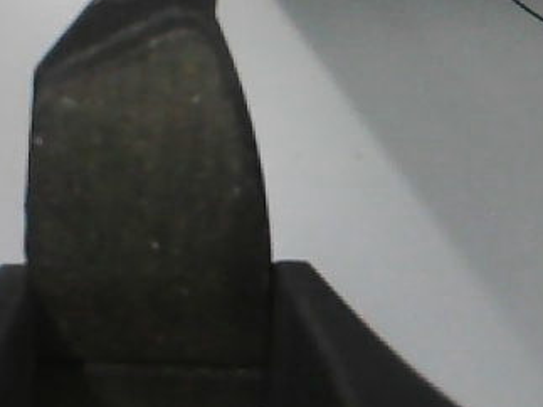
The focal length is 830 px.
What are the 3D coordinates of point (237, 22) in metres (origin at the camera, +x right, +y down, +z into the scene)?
(-0.063, -0.353, 1.604)

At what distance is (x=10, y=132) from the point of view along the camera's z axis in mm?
1298

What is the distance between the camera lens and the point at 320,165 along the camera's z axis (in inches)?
57.29

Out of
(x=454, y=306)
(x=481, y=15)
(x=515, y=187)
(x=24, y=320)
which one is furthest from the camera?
(x=481, y=15)

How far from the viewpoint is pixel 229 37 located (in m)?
1.54

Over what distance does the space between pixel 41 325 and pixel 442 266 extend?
132.7 centimetres

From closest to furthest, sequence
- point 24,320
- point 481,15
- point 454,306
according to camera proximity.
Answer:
point 24,320 → point 454,306 → point 481,15

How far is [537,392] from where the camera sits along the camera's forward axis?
4.348ft

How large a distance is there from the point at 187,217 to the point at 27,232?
24 mm

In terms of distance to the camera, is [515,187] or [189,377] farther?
[515,187]

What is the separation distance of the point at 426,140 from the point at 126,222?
1.48 metres

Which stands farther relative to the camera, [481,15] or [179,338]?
[481,15]

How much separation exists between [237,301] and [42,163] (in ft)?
0.12

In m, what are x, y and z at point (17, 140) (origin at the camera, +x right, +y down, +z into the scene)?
(-0.404, -0.098, 1.290)

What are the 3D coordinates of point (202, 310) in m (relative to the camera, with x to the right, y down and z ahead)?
(-0.010, 0.016, 0.123)

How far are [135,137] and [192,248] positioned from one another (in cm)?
1.8

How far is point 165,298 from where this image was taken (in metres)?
0.12

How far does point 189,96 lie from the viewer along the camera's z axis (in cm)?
11.5

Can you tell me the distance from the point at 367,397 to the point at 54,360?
0.05 metres

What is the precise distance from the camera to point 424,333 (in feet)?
4.35

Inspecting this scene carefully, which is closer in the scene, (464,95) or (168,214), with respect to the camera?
(168,214)

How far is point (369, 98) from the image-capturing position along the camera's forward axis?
158.8 centimetres

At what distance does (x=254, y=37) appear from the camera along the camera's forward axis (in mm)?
1595
